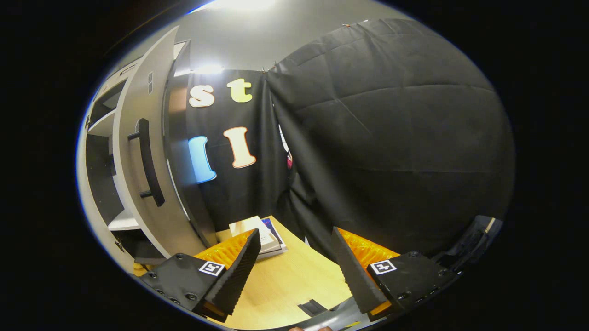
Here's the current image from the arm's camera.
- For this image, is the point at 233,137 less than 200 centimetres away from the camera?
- yes
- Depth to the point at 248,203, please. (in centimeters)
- It's 96.7 centimetres away.
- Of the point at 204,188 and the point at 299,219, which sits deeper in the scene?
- It's the point at 299,219.
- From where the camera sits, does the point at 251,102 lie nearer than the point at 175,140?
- no
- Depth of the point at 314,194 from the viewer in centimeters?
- Looks like 90.0 centimetres.
